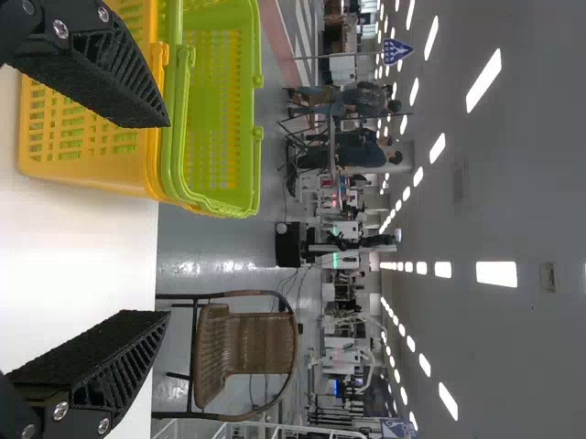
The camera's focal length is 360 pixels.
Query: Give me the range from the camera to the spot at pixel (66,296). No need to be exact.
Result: I'd estimate 0.5 metres.
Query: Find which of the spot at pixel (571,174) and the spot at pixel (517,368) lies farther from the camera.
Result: The spot at pixel (517,368) sits farther back.
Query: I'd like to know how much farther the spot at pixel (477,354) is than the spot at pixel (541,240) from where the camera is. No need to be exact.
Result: Approximately 1.6 metres.
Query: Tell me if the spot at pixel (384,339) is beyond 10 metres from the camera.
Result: nope
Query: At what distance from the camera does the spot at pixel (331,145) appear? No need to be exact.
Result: Maybe 5.2 metres.
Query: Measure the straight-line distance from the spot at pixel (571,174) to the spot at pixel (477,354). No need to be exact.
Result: Close to 3.0 metres.
